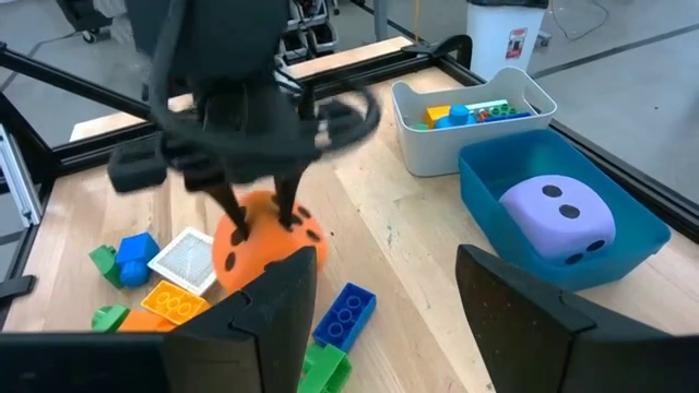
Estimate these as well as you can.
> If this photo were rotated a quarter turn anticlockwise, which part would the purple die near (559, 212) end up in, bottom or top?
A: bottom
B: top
B
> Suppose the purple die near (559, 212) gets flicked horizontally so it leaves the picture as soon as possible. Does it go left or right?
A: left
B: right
B
